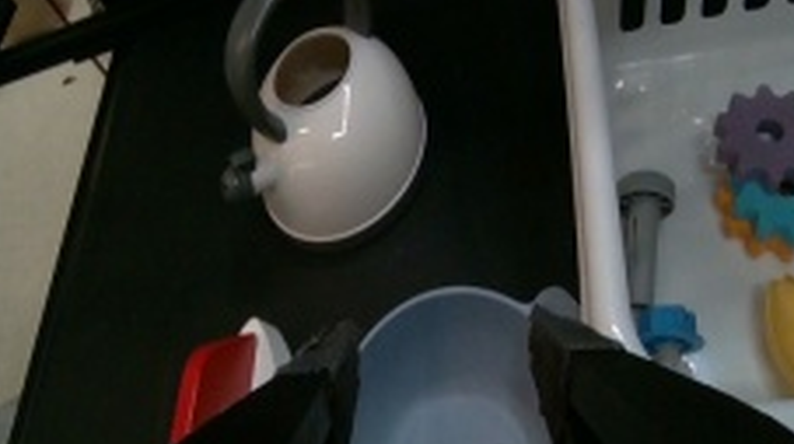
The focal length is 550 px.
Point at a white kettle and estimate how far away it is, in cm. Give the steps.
Location: (337, 124)
Edges: (231, 95), (416, 100)
Apparent size = √((416 − 231)² + (100 − 95)²) = 185 px
Real size ≈ 11.6 cm
Depth = focal length × real size ÷ apparent size = 550 × 11.6 ÷ 185 = 34.5 cm
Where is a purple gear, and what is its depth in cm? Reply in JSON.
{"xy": [767, 138], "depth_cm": 30.1}
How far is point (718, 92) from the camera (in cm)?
34.7
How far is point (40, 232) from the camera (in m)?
1.41
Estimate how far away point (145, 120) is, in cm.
46.8
